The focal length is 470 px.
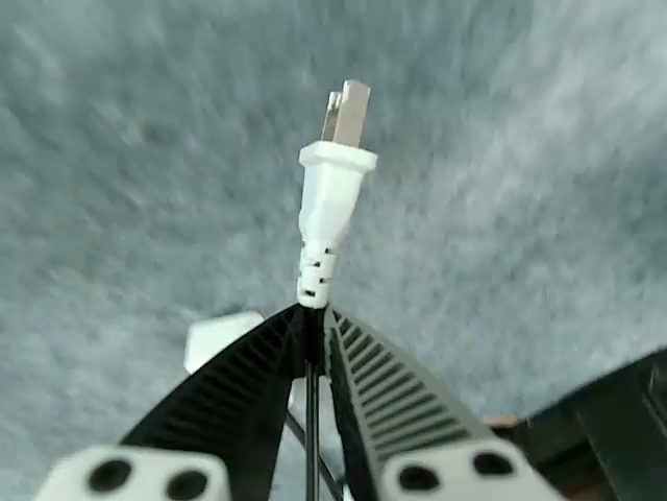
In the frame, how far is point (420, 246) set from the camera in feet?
0.565

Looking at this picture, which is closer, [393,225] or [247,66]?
[247,66]

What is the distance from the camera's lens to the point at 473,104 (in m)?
0.140

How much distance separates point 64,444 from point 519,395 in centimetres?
23.6

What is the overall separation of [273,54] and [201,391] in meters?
0.090

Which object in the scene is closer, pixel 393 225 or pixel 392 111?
pixel 392 111

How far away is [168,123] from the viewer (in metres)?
0.141

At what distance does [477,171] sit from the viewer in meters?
0.154

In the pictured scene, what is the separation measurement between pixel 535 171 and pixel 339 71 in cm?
7.2

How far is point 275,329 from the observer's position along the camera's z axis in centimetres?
11.7

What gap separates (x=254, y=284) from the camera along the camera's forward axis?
0.182m

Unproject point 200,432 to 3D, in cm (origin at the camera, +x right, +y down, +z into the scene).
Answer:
(-2.4, 3.3, 8.5)

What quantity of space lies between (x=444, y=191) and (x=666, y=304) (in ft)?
0.371

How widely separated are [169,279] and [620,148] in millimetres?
162

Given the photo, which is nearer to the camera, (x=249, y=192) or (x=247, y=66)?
(x=247, y=66)

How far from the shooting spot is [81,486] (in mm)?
68

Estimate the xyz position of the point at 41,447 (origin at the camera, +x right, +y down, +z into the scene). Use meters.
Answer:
(-0.156, 0.105, 0.251)

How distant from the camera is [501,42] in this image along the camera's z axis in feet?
0.424

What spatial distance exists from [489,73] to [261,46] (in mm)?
64

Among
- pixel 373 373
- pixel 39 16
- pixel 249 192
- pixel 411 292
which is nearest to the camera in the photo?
pixel 373 373

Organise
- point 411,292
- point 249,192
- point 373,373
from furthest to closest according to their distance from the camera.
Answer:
point 411,292 > point 249,192 > point 373,373

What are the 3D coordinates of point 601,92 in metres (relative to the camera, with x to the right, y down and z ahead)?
(0.079, -0.046, 0.138)

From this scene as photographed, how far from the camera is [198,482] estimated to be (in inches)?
2.90
